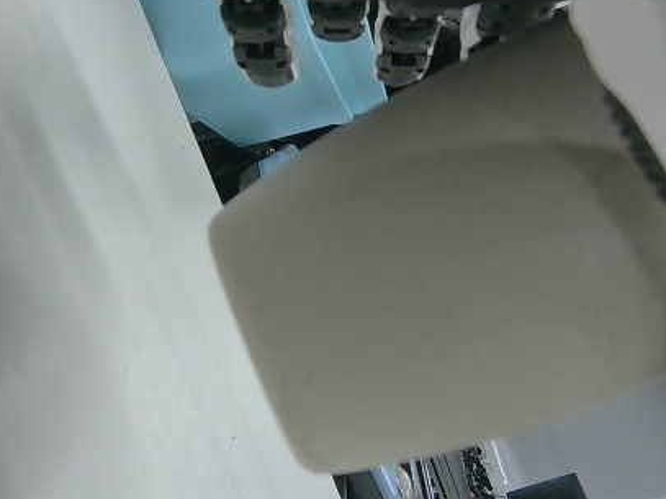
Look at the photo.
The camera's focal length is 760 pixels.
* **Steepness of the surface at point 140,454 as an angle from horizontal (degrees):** 0
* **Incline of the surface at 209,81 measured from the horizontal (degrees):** 86
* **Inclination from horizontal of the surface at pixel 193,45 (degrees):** 88
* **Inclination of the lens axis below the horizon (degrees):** 8
